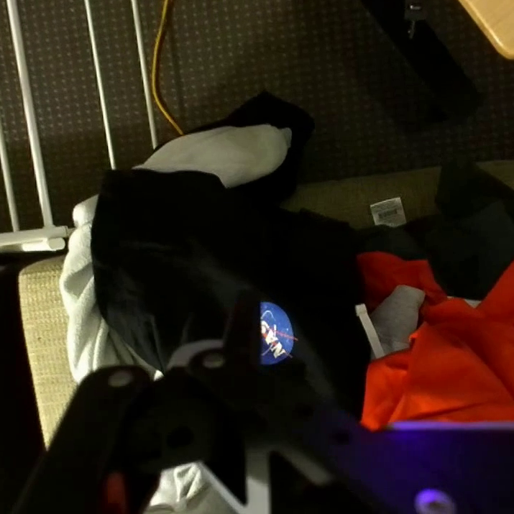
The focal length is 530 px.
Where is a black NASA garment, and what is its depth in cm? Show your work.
Pixel: (193, 245)
Endpoints: (92, 250), (355, 311)
Span in pixels = sqrt((355 - 92)^2 + (311 - 250)^2) = 270 px
Real span ≈ 29.0 cm
Distance from the camera = focal length * real span / span in pixels = 530 * 29.0 / 270 = 56.9 cm
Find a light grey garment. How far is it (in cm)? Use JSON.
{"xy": [394, 317], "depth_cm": 55.4}
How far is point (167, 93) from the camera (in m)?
1.264
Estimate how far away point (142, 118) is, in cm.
127.3
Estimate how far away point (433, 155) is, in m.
1.198
